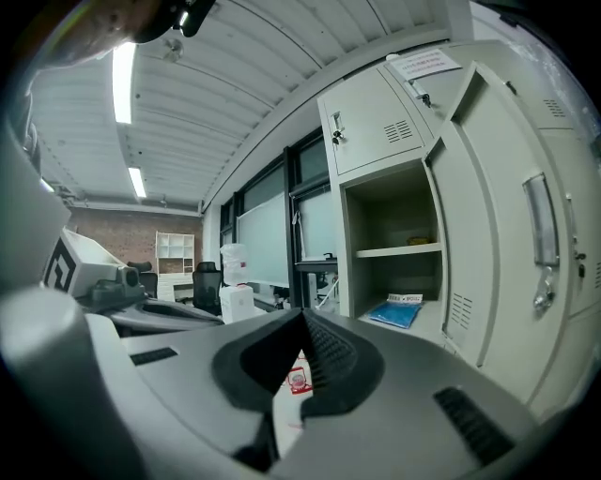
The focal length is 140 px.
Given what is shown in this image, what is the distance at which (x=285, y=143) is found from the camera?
1.690 metres

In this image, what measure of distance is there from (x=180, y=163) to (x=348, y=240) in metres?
3.149

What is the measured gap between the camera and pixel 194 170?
7.313 feet

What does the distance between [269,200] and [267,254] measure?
2.597 feet

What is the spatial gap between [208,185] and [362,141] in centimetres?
365.0

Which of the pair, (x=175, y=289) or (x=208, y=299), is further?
(x=175, y=289)

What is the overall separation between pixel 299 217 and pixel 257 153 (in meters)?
1.205

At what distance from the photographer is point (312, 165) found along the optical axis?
62.78 inches

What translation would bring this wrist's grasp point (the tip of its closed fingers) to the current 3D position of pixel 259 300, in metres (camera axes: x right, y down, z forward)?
(-0.724, 0.949, 2.095)

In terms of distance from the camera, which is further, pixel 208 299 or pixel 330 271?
pixel 208 299

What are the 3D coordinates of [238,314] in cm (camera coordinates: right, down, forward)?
(-66.9, 75.8, 127.8)

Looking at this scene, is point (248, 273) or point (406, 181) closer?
point (406, 181)

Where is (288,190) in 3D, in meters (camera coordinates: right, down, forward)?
(-0.176, -0.585, 1.617)

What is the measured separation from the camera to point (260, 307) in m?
2.099

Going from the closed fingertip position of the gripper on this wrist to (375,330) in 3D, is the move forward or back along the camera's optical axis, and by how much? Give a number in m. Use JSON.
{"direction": "back", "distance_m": 0.041}

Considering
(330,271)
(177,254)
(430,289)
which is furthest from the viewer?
(177,254)

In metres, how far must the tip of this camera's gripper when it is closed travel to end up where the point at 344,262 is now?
0.319

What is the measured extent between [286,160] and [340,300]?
179.2 cm

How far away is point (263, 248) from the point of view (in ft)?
6.755

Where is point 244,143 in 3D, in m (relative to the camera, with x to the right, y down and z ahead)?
(-0.922, -1.510, 1.877)

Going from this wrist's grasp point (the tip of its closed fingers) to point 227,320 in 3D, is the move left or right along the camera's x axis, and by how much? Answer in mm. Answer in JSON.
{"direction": "left", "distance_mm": 804}

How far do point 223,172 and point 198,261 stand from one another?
263.0 cm

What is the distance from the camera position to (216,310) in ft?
5.754

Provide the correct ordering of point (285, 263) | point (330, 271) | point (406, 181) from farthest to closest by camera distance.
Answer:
point (285, 263)
point (330, 271)
point (406, 181)

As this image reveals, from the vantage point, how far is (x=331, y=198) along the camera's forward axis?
4.363 ft

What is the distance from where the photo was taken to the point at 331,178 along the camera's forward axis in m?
0.438

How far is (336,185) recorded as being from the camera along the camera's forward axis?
426 mm
